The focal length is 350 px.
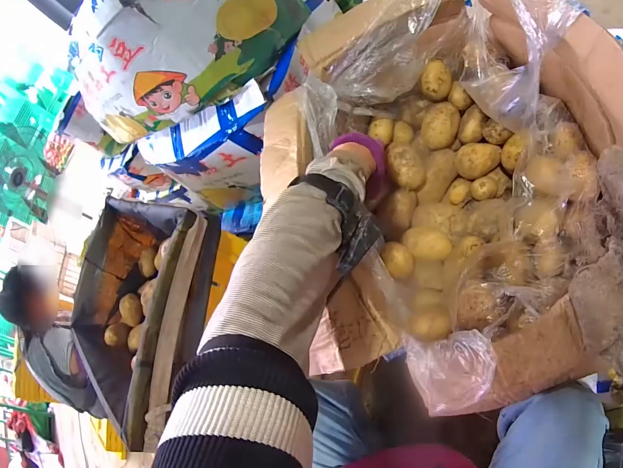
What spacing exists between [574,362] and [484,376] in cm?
9.8

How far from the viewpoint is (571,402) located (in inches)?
9.88

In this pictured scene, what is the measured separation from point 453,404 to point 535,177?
33.5cm

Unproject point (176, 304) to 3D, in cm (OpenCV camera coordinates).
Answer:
(-20.9, 9.8, 49.2)

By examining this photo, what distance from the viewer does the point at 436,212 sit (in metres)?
0.536

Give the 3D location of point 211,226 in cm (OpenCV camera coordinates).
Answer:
(-15.8, -1.4, 53.2)

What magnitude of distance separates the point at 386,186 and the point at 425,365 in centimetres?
33.7

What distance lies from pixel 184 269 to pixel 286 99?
30.1 centimetres

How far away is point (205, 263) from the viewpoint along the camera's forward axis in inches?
20.59

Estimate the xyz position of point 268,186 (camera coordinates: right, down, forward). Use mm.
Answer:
(-61, -65, 478)

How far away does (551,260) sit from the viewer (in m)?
0.363

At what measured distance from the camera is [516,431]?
299mm

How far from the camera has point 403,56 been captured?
47.1cm

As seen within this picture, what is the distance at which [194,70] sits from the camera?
1.571 feet

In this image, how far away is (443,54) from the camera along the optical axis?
522mm

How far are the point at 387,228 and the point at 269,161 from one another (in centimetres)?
21.9

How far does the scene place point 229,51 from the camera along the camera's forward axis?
0.488 meters

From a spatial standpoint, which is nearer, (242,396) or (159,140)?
(242,396)

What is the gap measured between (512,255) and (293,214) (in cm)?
28.4
